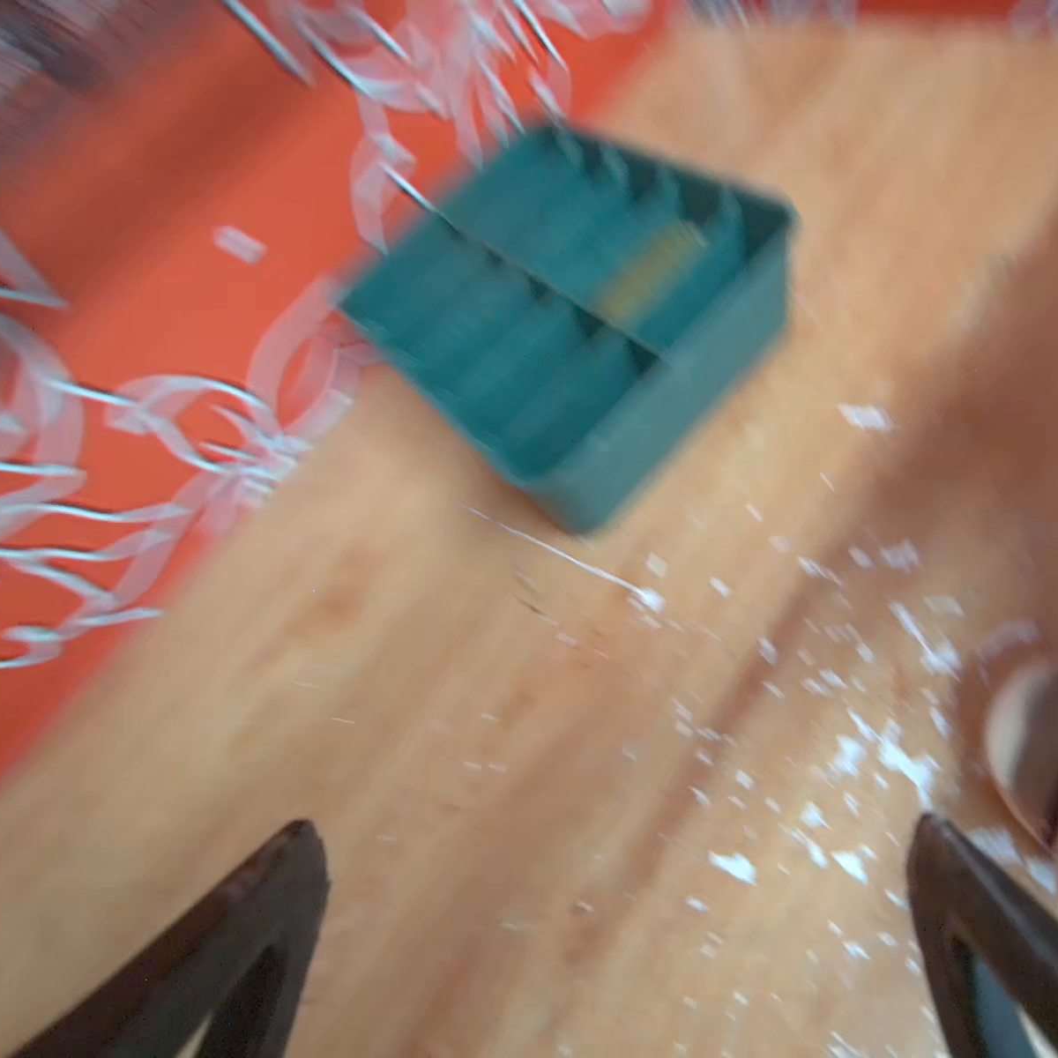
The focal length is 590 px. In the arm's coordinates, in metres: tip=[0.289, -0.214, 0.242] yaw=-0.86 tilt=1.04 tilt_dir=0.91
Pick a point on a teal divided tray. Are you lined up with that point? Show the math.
Teal divided tray: pixel (573, 306)
Where the gripper would land if it went straight down: (760, 879)
Error right in the image ~ -0.076 m
Error up in the image ~ 0.327 m
Image right, in the arm's axes = (cos(yaw), sin(yaw)) = (cos(-0.86), sin(-0.86)) = (0.652, -0.758)
Image up, in the arm's axes = (-sin(yaw), cos(yaw)) = (0.758, 0.652)
Move = error right * image right + error up * image up = -0.076 * (0.652, -0.758) + 0.327 * (0.758, 0.652) = (0.198, 0.271) m
Target = tip + move = (0.289, -0.214) + (0.198, 0.271) = (0.487, 0.057) m
Length of the move = sqrt(0.198**2 + 0.271**2) = 0.336 m
Lined up (within 0.02 m)? 0.336 >= 0.02, so no
